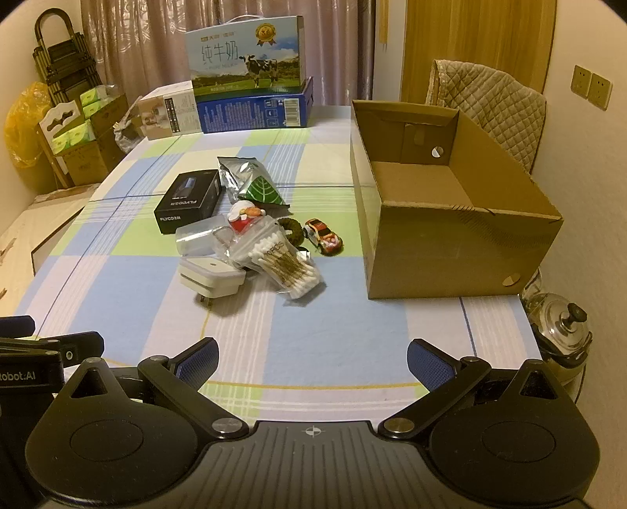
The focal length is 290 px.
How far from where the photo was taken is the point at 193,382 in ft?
0.311

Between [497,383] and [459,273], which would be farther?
[459,273]

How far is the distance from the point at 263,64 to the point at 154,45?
1.399m

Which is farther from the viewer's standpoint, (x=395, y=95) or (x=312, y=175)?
(x=395, y=95)

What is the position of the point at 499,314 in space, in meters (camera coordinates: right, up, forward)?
(0.225, -0.052, 0.301)

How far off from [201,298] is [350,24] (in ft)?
5.045

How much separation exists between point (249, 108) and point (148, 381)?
714 millimetres

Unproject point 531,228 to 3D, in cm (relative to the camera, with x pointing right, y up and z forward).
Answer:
(22.2, 4.4, 23.5)

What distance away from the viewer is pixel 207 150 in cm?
61.2

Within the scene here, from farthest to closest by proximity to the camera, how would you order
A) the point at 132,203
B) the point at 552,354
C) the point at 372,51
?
the point at 372,51 > the point at 132,203 > the point at 552,354

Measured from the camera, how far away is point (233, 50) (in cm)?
51.5

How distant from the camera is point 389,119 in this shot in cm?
46.9

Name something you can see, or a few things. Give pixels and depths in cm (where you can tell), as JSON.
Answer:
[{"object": "black FLYCO box", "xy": [188, 201], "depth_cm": 40.7}, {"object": "white plug adapter", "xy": [212, 279], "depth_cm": 28.7}, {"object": "padded chair", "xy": [490, 102], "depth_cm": 64.7}, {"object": "glass kettle", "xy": [564, 333]}, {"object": "toy car", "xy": [323, 236], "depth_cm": 37.7}, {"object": "clear plastic case", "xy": [198, 236]}]

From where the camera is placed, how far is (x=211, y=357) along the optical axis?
0.358ft

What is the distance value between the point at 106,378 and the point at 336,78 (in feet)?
5.629

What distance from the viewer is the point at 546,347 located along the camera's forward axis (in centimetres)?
40.8

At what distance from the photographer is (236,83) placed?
58.1cm

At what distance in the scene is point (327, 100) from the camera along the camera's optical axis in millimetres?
1482
